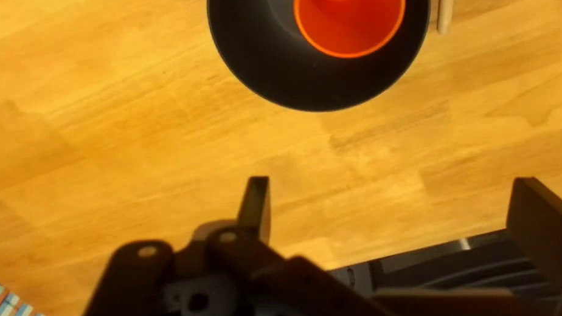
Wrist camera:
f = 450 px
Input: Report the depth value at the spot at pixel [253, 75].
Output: About 39.7 centimetres.
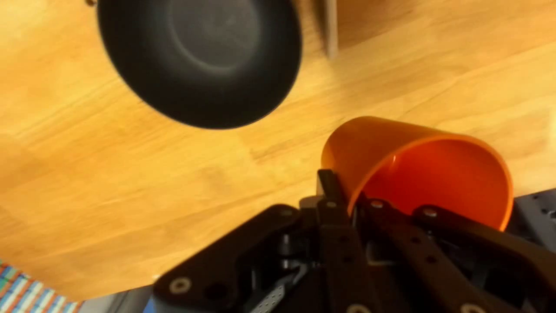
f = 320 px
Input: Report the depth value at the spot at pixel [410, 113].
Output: About 38.6 centimetres.
